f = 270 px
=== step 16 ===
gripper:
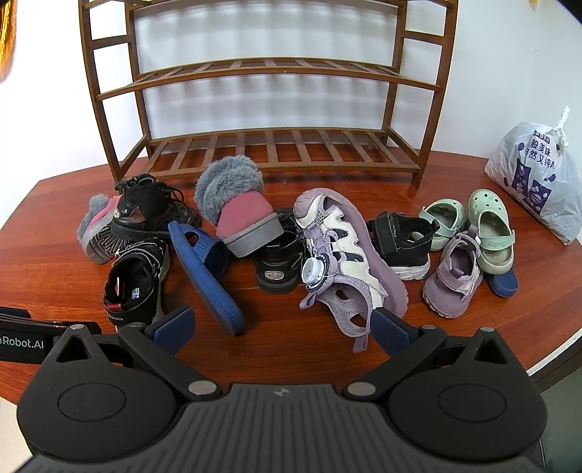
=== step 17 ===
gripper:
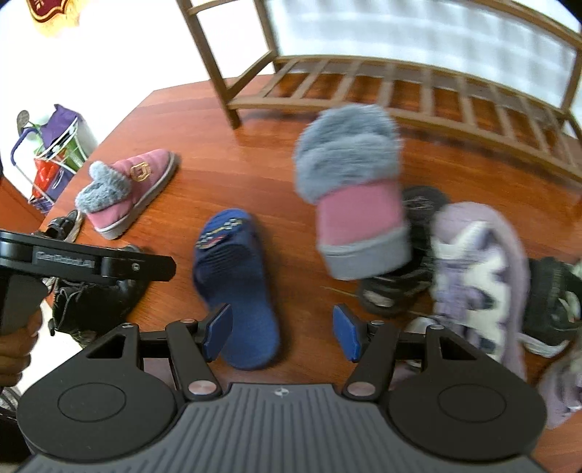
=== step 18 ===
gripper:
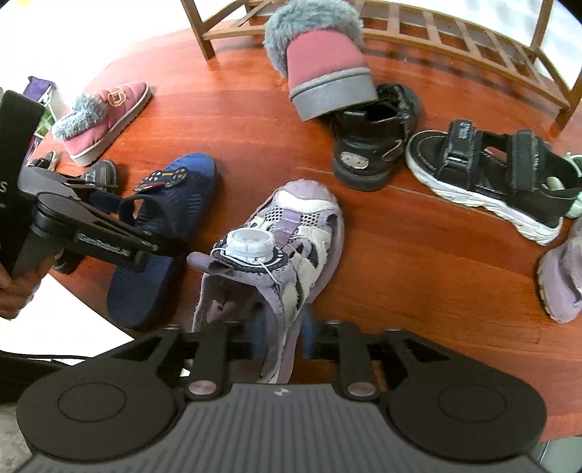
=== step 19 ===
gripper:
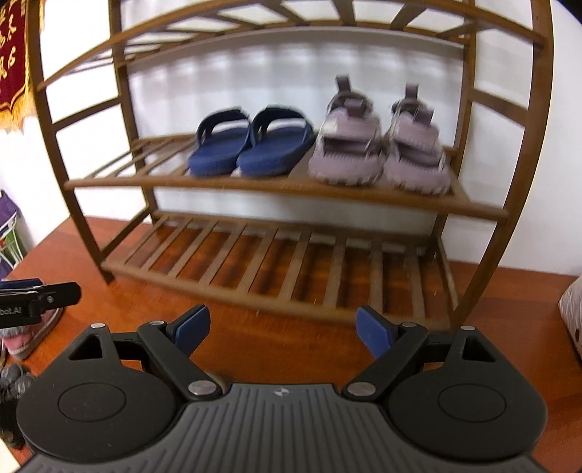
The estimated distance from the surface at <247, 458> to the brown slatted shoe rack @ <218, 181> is 28cm.
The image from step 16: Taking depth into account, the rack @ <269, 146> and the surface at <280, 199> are 16cm apart.
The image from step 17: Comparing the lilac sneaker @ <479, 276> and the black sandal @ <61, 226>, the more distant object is the black sandal.
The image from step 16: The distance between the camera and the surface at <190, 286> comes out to 37cm.
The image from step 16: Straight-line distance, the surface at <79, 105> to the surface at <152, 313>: 69cm.
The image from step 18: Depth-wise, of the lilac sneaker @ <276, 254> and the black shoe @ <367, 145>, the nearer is the lilac sneaker.
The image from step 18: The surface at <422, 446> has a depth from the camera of 3cm.
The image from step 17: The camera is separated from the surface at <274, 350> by 24cm.
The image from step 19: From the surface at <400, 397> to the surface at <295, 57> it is 47cm.
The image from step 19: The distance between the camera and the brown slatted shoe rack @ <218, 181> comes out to 28cm.
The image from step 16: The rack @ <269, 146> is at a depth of 60cm.
